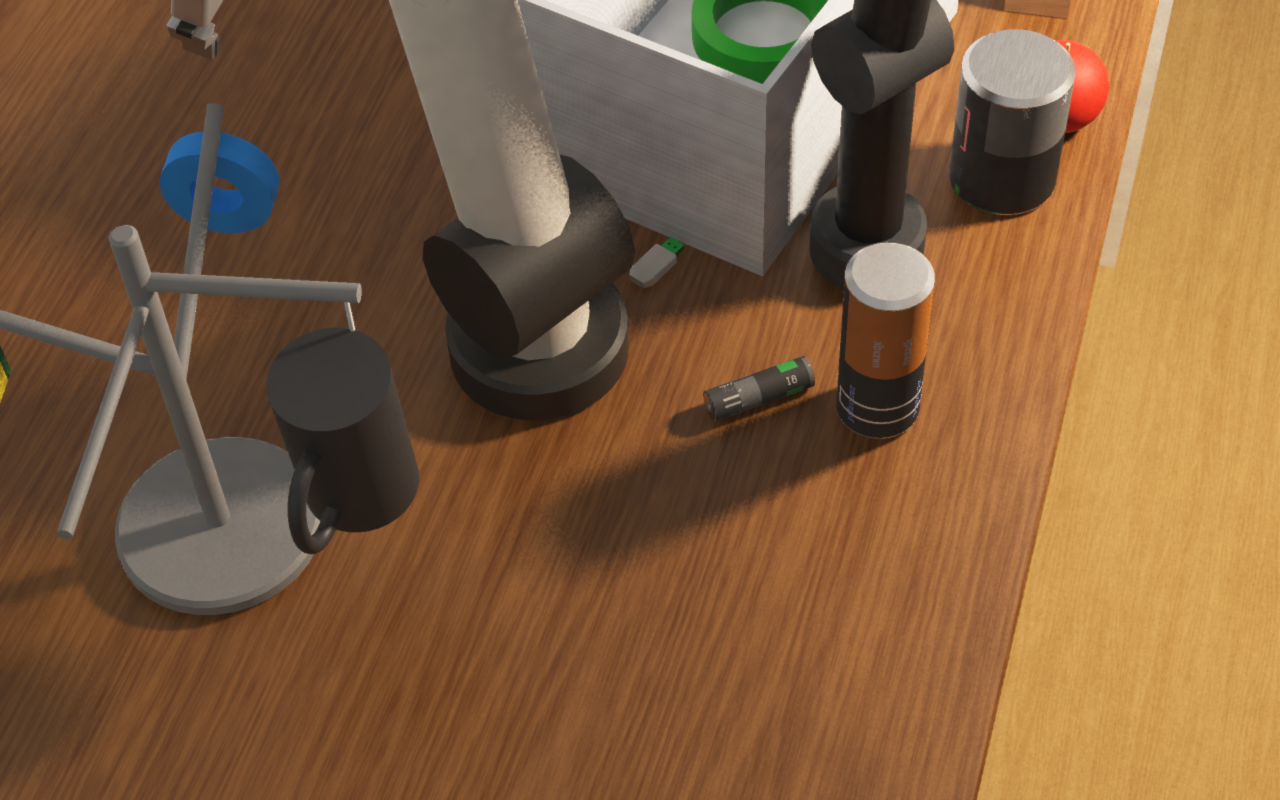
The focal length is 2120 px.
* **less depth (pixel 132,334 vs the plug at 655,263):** pixel 132,334
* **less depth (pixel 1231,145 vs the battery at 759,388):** the battery at 759,388
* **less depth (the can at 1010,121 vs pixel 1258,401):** the can at 1010,121
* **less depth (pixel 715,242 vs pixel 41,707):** pixel 41,707
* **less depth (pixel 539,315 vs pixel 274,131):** pixel 539,315
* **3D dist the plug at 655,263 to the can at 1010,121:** 0.8 feet
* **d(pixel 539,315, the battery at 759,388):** 0.5 feet
